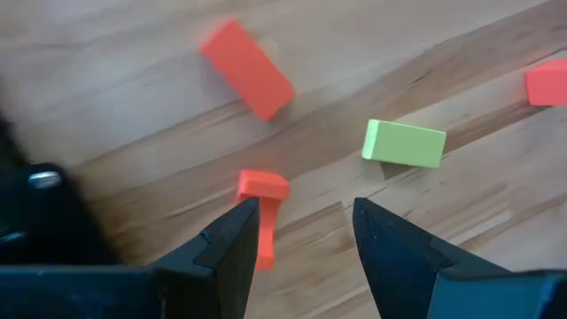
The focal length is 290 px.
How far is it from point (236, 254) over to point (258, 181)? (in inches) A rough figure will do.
5
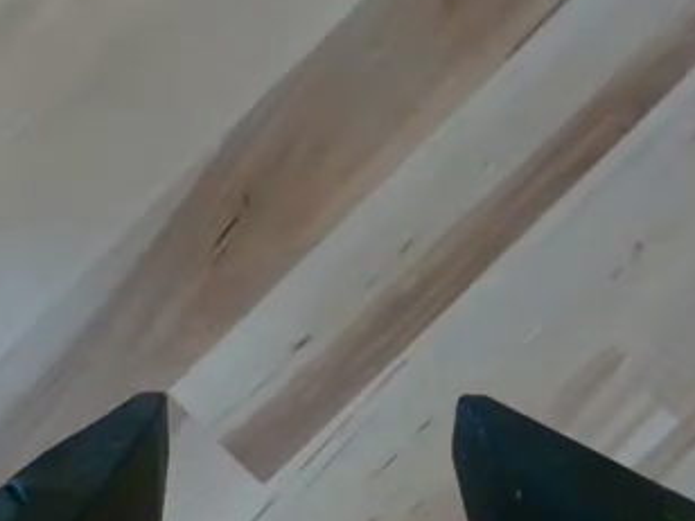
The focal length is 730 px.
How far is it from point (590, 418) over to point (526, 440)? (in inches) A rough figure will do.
7
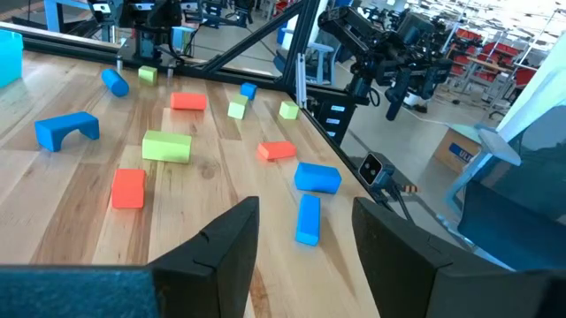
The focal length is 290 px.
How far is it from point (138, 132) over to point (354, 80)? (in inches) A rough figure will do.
26
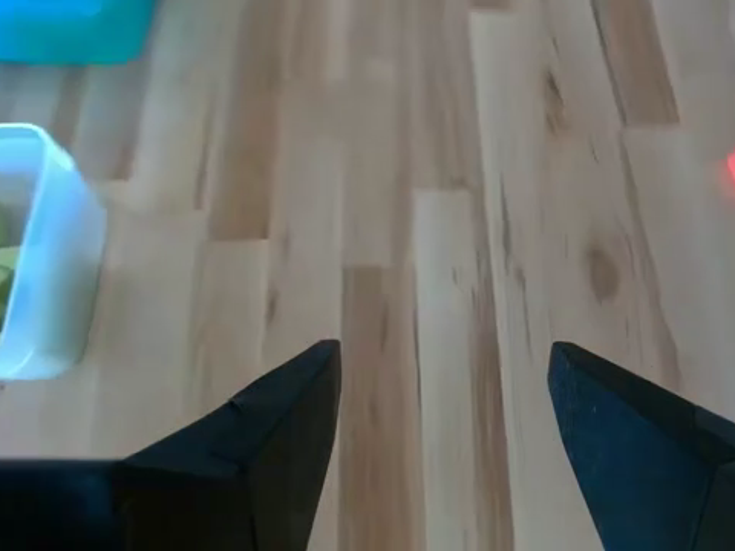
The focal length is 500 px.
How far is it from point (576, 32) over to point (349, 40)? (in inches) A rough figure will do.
6
